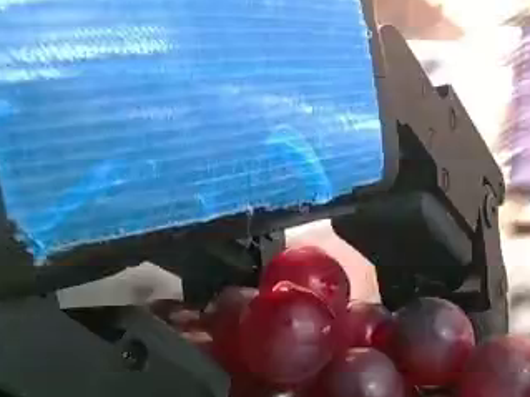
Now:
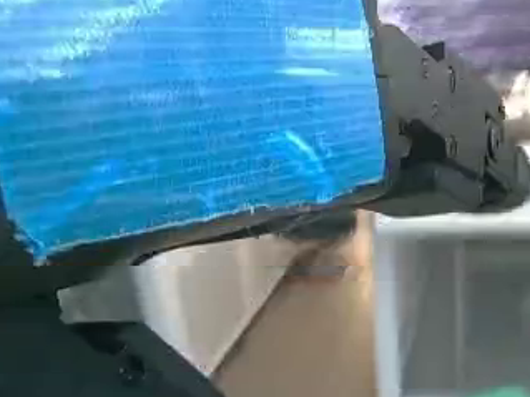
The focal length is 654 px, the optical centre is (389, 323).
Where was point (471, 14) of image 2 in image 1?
out of view
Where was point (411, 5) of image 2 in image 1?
out of view
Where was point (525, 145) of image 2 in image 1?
out of view
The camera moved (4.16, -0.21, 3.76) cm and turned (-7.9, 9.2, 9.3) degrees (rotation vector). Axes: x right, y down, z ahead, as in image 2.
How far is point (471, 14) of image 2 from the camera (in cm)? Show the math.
In image 1: out of view, so can't triangulate
Depth ≈ 118.9 cm
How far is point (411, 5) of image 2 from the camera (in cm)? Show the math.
In image 1: out of view, so can't triangulate
Depth ≈ 117.7 cm
